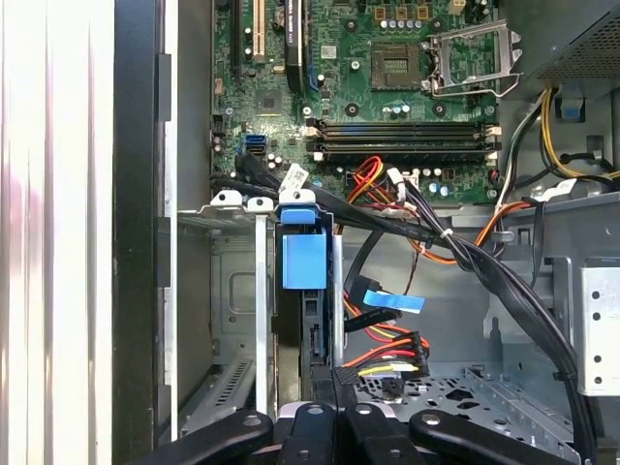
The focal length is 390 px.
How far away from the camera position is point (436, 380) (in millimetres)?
323

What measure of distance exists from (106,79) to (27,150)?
0.096 metres

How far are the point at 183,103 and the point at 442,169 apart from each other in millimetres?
210

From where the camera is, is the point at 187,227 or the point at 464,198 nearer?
the point at 187,227

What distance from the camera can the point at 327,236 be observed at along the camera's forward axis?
0.194 metres

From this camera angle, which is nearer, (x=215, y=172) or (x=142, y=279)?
(x=142, y=279)

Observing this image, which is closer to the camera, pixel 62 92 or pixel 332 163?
pixel 332 163

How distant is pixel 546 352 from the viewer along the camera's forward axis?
21.3 cm

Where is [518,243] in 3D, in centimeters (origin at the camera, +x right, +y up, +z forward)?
(16.0, -0.5, 29.0)

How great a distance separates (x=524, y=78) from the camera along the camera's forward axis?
0.301 m

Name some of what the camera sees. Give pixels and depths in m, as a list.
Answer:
- disk [302, 260]: 0.185 m

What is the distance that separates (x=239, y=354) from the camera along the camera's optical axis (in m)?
0.335

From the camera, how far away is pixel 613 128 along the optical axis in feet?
1.108

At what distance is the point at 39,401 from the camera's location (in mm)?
341

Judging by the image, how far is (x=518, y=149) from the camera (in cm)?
32.5

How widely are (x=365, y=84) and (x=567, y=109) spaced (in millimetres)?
181

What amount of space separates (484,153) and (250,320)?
0.778 ft

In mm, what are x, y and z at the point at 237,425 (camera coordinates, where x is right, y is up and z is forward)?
(-19, -51, 103)
